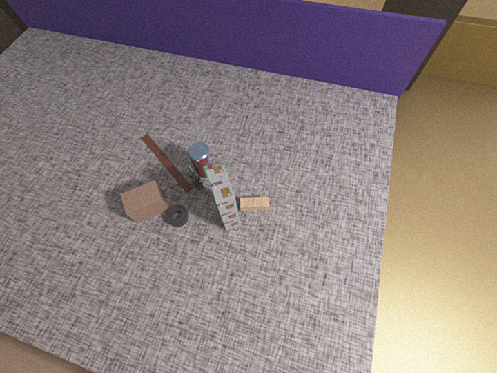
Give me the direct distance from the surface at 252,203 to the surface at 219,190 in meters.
Roughly 0.21 metres.

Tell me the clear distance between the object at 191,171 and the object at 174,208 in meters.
Roughly 0.07 metres.

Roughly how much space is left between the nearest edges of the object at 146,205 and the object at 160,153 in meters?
Roughly 0.06 metres.

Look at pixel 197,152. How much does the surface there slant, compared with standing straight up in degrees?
Roughly 90°.

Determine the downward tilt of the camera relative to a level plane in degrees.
Roughly 63°.

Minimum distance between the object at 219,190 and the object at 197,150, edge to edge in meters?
Roughly 0.11 metres.

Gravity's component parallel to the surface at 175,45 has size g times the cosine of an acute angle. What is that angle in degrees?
Roughly 0°.

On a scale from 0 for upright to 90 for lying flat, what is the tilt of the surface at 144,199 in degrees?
Roughly 90°.

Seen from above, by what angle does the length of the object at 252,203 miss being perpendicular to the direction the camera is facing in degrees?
Roughly 1°.

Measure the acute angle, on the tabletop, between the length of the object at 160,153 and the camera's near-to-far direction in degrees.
Roughly 36°.

